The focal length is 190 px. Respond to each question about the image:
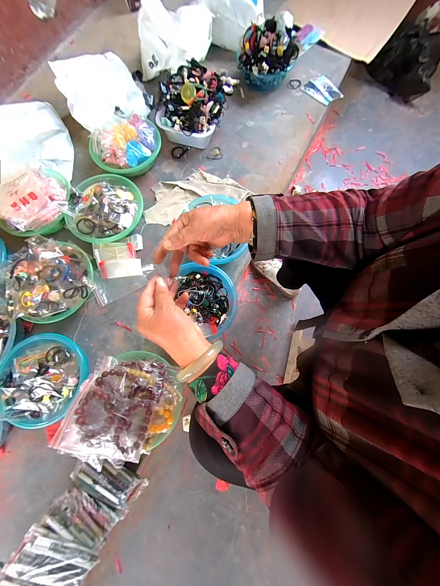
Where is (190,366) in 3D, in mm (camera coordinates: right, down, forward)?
(-37, 90, 230)

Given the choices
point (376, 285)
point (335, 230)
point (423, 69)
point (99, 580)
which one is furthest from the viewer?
point (423, 69)

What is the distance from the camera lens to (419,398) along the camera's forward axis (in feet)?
0.399

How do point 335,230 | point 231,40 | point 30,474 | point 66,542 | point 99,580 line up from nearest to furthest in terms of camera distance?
point 335,230, point 66,542, point 30,474, point 99,580, point 231,40

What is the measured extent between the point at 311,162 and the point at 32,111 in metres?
1.175

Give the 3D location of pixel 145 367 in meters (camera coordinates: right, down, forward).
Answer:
(-0.186, 0.186, 0.467)

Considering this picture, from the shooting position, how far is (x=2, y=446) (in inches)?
19.96

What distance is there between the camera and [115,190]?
591mm

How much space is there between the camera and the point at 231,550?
628 millimetres

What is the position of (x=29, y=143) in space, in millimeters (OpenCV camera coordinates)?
(-677, -531, 662)

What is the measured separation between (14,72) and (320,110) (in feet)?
4.219

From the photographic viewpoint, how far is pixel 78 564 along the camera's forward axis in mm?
400

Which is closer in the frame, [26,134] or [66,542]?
[66,542]

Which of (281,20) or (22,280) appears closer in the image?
(22,280)

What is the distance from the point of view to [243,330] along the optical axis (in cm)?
76.6

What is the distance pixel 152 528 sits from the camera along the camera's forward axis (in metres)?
0.645

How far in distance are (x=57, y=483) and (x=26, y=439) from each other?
146 millimetres

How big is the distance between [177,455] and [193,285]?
63.3 cm

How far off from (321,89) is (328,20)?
57.7 centimetres

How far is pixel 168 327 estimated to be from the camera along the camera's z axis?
23.0 cm

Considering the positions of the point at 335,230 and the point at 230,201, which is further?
the point at 230,201

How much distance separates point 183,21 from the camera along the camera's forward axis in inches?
27.84

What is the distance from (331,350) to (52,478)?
2.522ft
